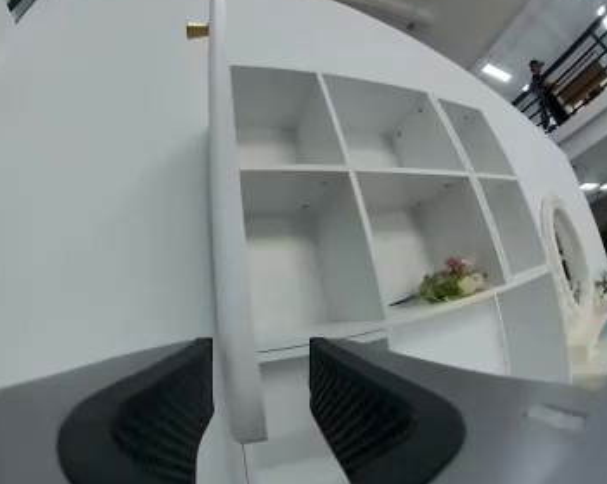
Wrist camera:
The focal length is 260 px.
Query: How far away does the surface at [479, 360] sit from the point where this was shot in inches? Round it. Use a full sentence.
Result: From the look of it, the surface at [479, 360] is 32 inches from the camera.
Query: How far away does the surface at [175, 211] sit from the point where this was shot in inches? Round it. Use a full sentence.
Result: From the look of it, the surface at [175, 211] is 24 inches from the camera.
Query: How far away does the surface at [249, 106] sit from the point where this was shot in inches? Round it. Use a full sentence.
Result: From the look of it, the surface at [249, 106] is 27 inches from the camera.
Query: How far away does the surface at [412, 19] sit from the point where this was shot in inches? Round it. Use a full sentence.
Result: From the look of it, the surface at [412, 19] is 137 inches from the camera.
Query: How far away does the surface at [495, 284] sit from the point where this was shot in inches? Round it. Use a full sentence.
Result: From the look of it, the surface at [495, 284] is 25 inches from the camera.
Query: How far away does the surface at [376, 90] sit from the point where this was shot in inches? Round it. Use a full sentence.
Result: From the look of it, the surface at [376, 90] is 28 inches from the camera.
